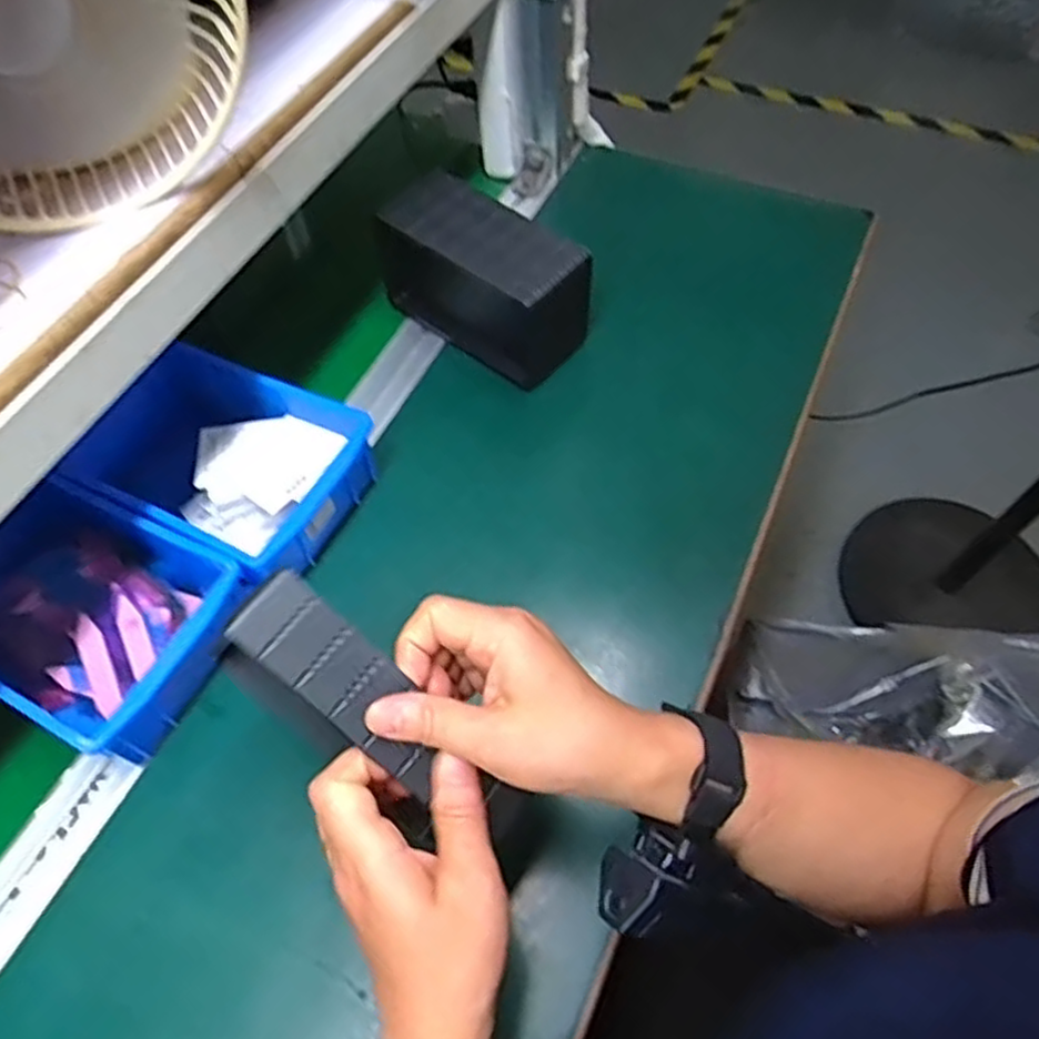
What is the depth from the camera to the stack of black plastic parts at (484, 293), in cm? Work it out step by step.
Opposite edges: (379, 210), (584, 340)
Physical size parallel to the image plane ≈ 19.9 cm
Size in the image = √((584 - 379)² + (340 - 210)²) = 243 px
Focal length ≈ 780 px
Depth = focal length × physical size / size in the image = 780 × 19.9 / 243 = 63.9 cm
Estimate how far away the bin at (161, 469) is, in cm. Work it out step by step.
Opposite edges: (121, 396), (346, 518)
Physical size parallel to the image plane ≈ 18.7 cm
Size in the image = √((346 - 121)² + (518 - 396)²) = 256 px
Depth = focal length × physical size / size in the image = 780 × 18.7 / 256 = 57.0 cm
